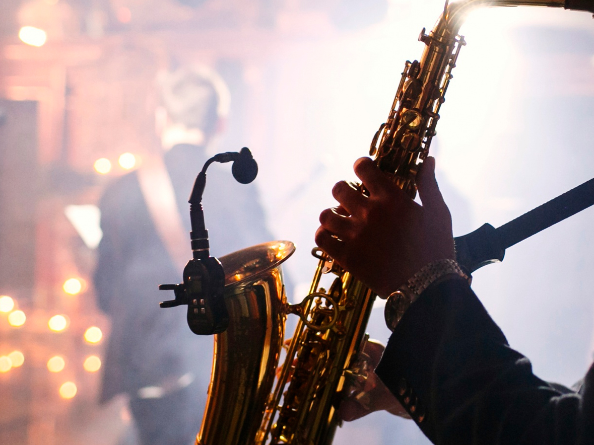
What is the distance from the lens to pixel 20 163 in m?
5.63

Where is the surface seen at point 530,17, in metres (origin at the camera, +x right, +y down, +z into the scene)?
(1.71, -1.50, 4.20)

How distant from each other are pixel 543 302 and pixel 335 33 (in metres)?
2.67

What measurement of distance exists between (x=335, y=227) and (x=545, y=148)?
157 inches

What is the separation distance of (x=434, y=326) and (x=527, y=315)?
4085mm

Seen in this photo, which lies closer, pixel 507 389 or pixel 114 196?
pixel 507 389

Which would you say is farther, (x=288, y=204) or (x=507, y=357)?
(x=288, y=204)

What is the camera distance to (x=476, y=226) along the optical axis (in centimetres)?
417

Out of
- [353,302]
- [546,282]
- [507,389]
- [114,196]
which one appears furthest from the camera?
[546,282]

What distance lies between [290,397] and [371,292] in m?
0.31

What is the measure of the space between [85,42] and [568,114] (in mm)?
4136

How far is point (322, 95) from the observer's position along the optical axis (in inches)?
183

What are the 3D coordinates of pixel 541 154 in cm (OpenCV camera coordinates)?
(189, -53, 442)

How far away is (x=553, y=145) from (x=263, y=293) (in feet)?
12.6

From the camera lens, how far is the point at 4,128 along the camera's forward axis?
558cm

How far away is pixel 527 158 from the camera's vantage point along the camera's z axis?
14.5 ft

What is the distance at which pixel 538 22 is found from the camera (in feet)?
13.9

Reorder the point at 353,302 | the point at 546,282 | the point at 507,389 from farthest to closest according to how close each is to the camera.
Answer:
1. the point at 546,282
2. the point at 353,302
3. the point at 507,389

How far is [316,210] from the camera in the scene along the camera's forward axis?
4.45m

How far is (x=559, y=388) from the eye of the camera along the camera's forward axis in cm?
113

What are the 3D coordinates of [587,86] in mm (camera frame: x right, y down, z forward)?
(2199, -1028, 4317)

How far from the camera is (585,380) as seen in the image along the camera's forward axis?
2.35 ft

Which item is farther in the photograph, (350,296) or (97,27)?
(97,27)
